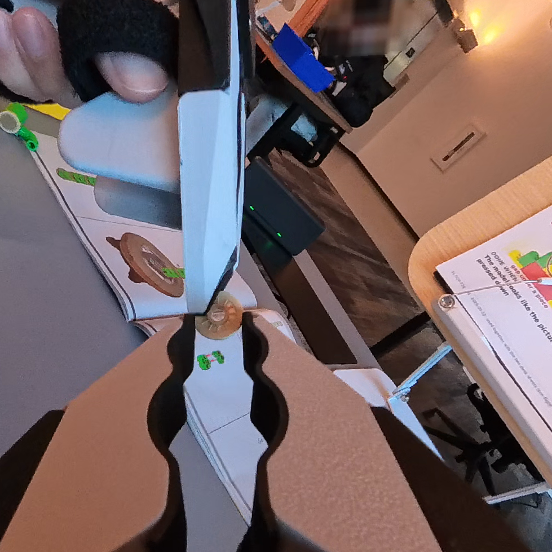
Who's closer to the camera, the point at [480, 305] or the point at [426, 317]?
The point at [480, 305].

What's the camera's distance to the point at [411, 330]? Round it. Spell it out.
Seventy-nine inches.

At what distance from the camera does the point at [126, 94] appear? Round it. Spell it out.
Six inches.

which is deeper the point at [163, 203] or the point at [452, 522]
The point at [163, 203].

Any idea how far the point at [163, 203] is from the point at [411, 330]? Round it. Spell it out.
Seventy-seven inches.

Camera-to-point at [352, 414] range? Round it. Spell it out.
Four inches.

